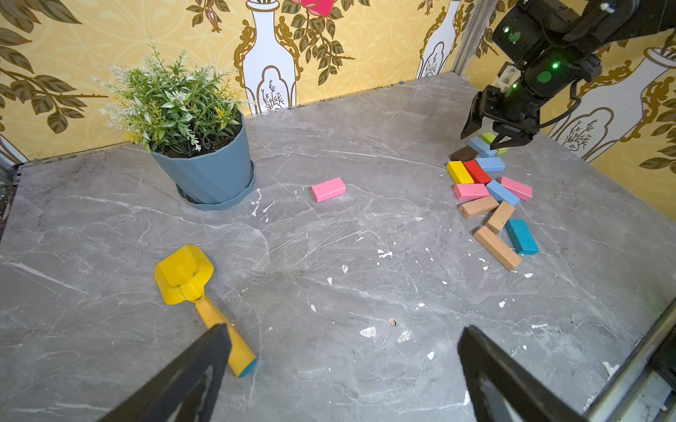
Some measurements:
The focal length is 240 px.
Compute the distance along the gripper's forward axis from the finger tips to the plant pot seen at (214, 176). 26.2 cm
left or right of the jaws: the pink block seen at (332, 188) Left
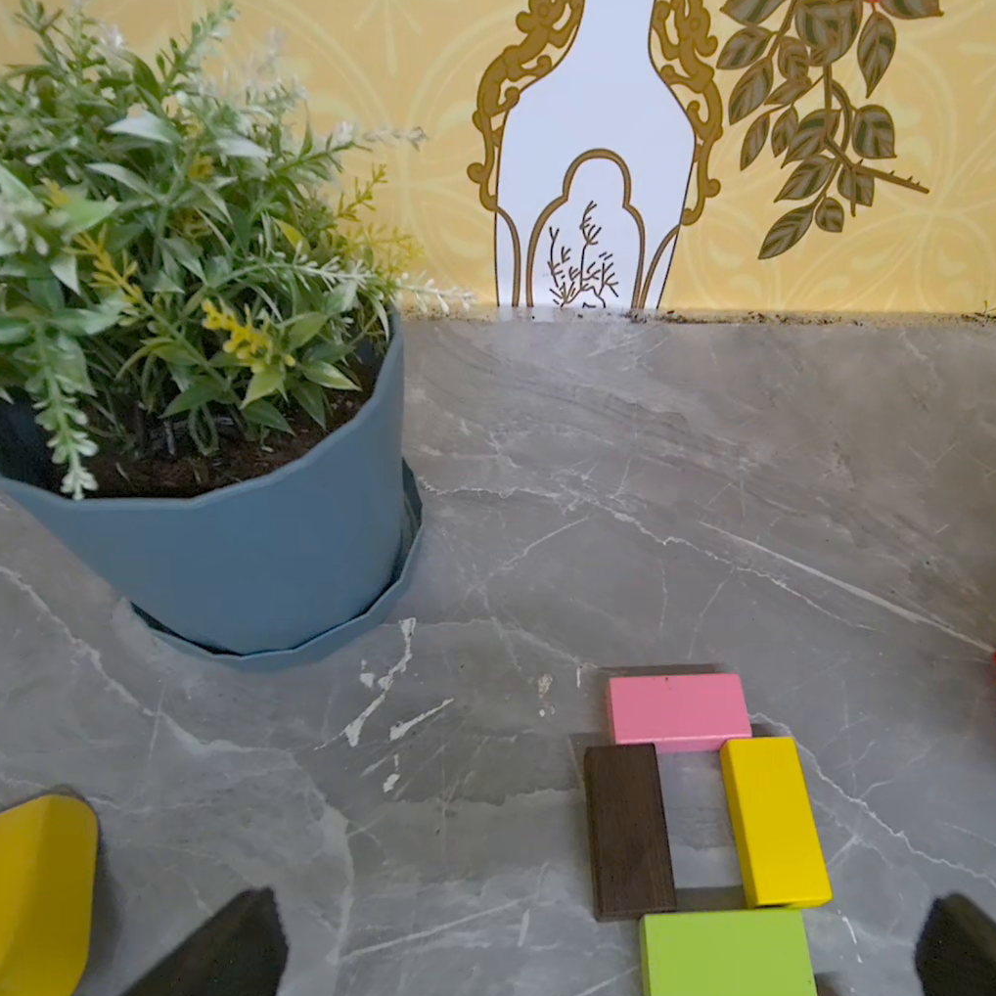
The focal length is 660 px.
Compute the distance along the gripper's forward axis from the finger tips to the potted plant. 11.1 cm
left or right of the jaws: the top pink block seen at (684, 712) Right
